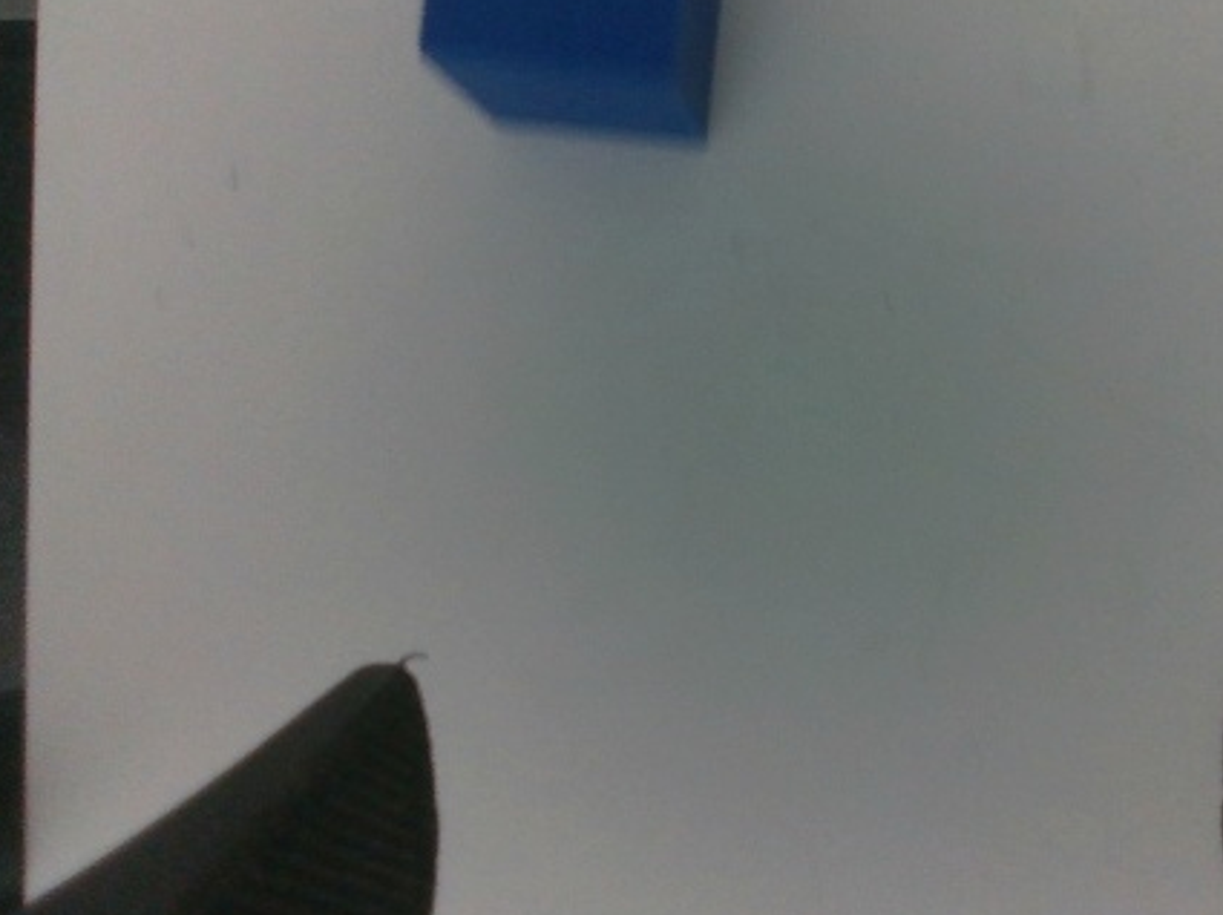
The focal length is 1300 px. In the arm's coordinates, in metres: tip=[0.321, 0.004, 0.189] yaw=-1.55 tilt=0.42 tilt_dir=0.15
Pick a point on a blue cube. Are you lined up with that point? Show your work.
Blue cube: pixel (571, 12)
Where the gripper would land: (866, 571)
Gap right in the image ≈ -0.050 m
Gap up in the image ≈ 0.112 m
Image right, in the arm's axes = (cos(yaw), sin(yaw)) = (cos(-1.55), sin(-1.55)) = (0.021, -1.000)
Image up, in the arm's axes = (-sin(yaw), cos(yaw)) = (1.000, 0.021)
Move = gap right × image right + gap up × image up = -0.050 × (0.021, -1.000) + 0.112 × (1.000, 0.021) = (0.111, 0.052) m
New position = tip + move = (0.321, 0.004) + (0.111, 0.052) = (0.432, 0.056) m
Distance to move = √(0.111² + 0.052²) = 0.123 m
Lined up (within 0.02 m)? 0.123 ≥ 0.02, so no
